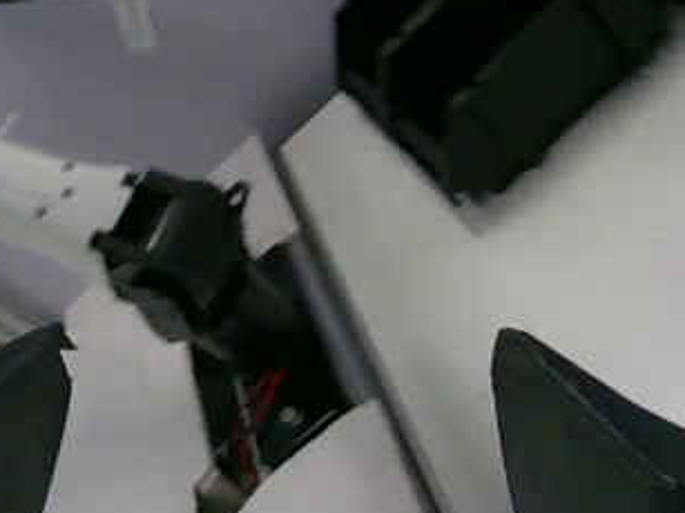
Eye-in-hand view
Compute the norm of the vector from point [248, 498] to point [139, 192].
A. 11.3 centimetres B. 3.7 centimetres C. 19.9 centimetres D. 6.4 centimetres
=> C
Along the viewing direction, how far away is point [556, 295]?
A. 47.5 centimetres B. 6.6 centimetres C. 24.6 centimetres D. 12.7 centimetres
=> A
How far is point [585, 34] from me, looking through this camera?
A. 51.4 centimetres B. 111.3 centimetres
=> A
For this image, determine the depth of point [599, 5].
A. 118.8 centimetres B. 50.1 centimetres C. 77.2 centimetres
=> B
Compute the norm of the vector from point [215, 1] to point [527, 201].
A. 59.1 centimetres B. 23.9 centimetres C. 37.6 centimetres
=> C
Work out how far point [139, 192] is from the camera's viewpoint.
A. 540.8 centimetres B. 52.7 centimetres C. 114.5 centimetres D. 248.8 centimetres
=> B
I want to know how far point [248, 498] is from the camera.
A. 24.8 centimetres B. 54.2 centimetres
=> B
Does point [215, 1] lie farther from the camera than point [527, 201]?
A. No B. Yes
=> B
